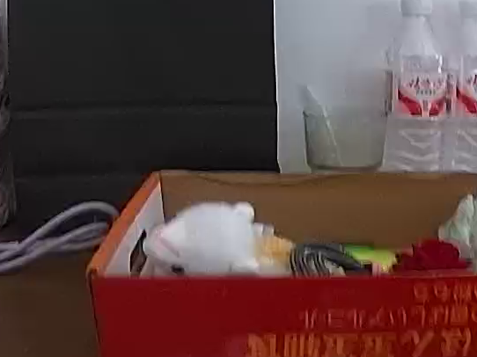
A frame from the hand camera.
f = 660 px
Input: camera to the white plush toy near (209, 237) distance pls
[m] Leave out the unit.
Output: 0.35
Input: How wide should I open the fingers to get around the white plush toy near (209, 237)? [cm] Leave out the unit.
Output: 4
